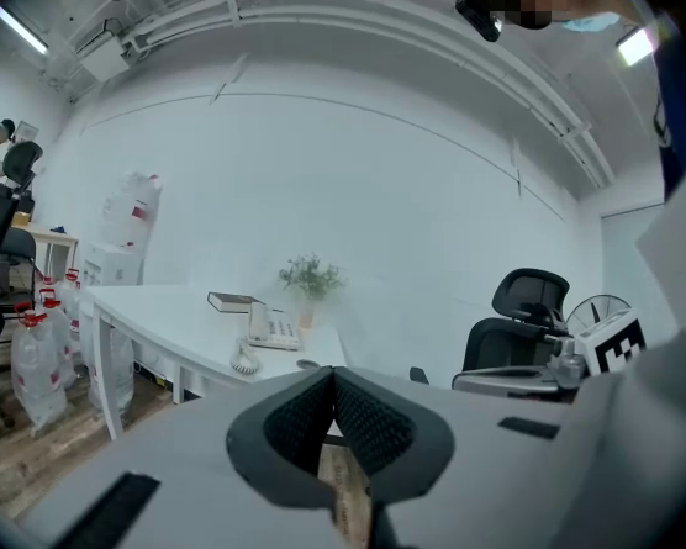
Depth to the telephone @ (x=267, y=331), please.
about 19.6 inches
Determine the distance from point (x=183, y=175) to point (x=427, y=236).
about 62.3 inches
Are the camera and point (x=427, y=236) separated by more than 30 inches? Return a boolean.
true
Check whether the distance from the camera to point (x=460, y=344) exceeds 20 inches. Return a boolean.
true
Determine whether point (x=183, y=175) is positioned farther from the camera than point (x=237, y=310). Return a boolean.
true
What's the distance from my viewpoint to point (x=291, y=296)?
about 36.2 inches
Distance, the telephone @ (x=267, y=331) to point (x=291, y=296)?
about 16.8 inches
Would you say point (x=468, y=138) lies more than 74 inches from where the camera is? Return a boolean.
false
